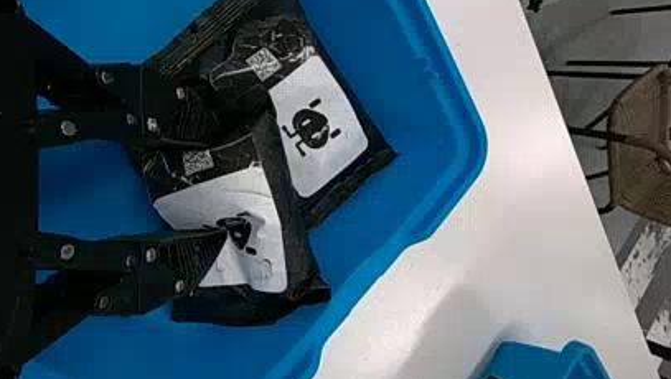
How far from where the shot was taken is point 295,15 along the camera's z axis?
20.4 cm

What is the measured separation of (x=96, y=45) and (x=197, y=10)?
0.055m

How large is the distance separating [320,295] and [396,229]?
5.5 cm

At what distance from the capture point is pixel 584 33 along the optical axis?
172.7 cm

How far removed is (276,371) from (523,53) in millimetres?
355

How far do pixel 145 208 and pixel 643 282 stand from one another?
310.3 cm

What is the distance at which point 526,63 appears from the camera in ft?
1.149

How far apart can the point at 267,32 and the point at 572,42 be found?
6.571 ft

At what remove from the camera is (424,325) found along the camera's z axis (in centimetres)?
31.8

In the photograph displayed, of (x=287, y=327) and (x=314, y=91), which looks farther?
(x=314, y=91)

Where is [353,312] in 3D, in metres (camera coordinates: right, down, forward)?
(0.014, 0.097, 0.279)

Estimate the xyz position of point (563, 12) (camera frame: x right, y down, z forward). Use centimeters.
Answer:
(105.6, -82.4, 163.0)

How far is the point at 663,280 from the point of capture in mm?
2490

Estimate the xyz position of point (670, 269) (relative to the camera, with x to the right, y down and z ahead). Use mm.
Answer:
(2425, 581, 2540)

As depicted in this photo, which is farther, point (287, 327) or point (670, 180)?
point (670, 180)

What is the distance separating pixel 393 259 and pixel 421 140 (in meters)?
0.084

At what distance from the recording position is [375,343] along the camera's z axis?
293 mm

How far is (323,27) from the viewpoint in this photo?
8.60 inches

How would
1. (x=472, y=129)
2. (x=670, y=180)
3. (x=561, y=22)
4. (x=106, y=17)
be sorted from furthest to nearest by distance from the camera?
(x=561, y=22), (x=670, y=180), (x=472, y=129), (x=106, y=17)

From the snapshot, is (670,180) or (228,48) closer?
(228,48)

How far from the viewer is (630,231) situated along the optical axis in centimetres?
217.9

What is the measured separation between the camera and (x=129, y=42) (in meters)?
0.183

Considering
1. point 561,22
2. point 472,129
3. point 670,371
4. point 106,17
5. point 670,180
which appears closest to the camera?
point 106,17
